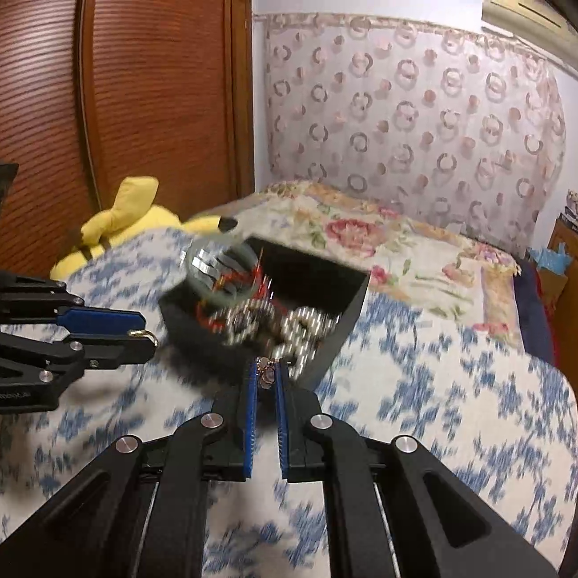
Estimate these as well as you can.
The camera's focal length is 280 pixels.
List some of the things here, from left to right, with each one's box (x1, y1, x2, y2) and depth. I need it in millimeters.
- yellow plush toy: [49, 177, 234, 281], 615 mm
- black box: [159, 237, 369, 390], 263 mm

